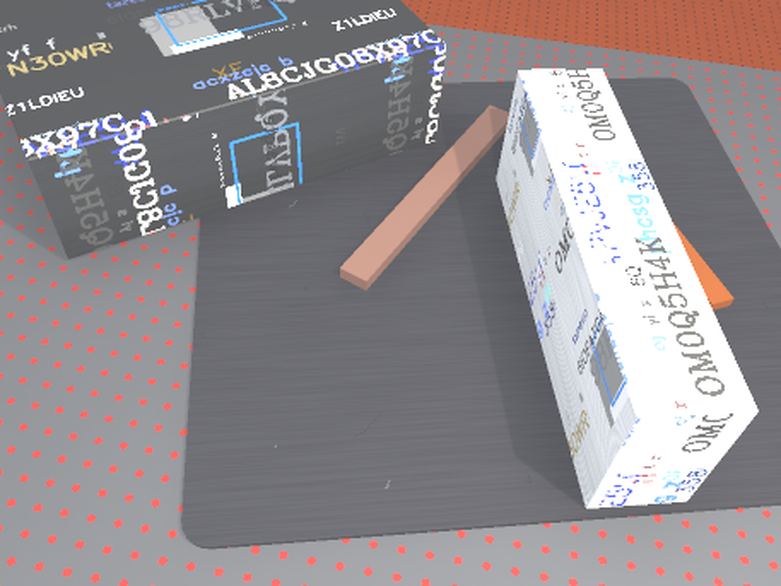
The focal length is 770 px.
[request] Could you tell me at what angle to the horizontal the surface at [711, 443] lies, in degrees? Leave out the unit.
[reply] 90
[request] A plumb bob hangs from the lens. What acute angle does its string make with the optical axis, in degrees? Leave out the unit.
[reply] 41
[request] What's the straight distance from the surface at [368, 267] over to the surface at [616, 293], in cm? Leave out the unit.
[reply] 13.7
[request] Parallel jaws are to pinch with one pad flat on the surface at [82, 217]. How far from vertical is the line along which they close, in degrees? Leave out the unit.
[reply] 90
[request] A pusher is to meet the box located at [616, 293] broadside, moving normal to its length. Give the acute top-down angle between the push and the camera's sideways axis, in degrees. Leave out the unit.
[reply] 9
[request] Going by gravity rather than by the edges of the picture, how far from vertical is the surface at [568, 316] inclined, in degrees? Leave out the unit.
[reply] 0
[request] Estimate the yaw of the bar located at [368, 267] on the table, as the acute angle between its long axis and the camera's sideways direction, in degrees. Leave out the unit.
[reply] 58
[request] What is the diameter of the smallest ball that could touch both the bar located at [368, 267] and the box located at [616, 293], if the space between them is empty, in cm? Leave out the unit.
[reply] 1.6
